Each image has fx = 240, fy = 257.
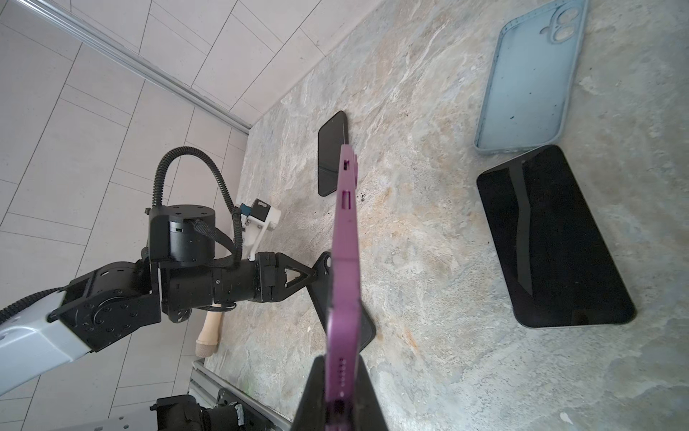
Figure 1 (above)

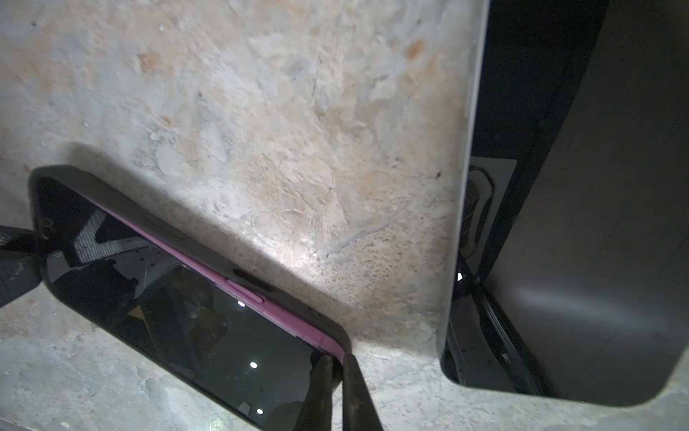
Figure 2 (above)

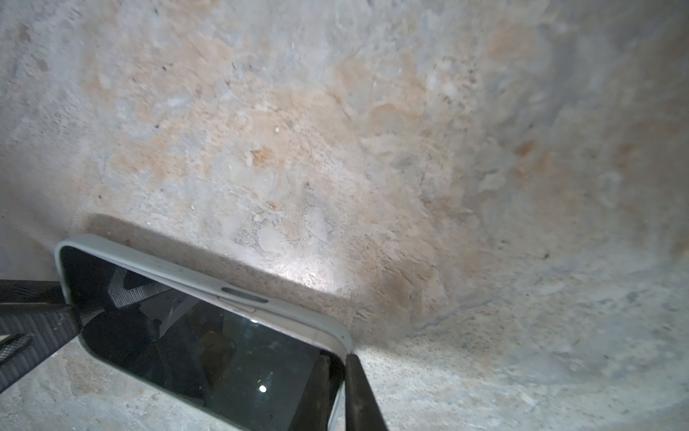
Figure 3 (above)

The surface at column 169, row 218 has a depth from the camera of 115 millimetres.
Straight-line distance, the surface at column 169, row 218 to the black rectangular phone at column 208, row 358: 66 millimetres.
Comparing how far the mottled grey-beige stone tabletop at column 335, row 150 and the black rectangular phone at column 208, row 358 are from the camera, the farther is the black rectangular phone.
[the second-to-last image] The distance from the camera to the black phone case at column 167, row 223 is 108 millimetres.
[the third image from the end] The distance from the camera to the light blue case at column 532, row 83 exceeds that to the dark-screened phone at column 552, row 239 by 46 millimetres.
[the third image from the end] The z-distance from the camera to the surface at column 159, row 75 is 692 millimetres.
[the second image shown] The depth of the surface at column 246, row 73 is 82 millimetres.
